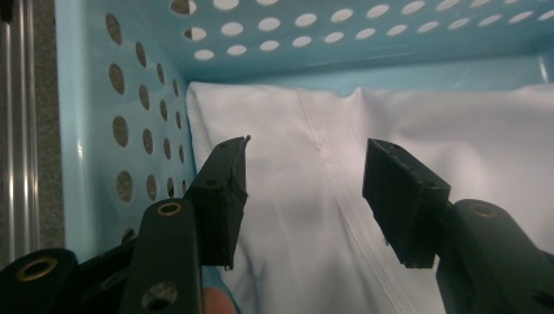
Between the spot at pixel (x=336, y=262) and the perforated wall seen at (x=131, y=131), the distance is 4 in.
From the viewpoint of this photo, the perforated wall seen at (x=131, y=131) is 3 in away.
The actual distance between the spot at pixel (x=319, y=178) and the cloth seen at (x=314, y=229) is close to 1 in.
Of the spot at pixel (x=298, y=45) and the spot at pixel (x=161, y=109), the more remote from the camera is the spot at pixel (x=298, y=45).
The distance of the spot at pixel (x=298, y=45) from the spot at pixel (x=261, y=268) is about 4 in.
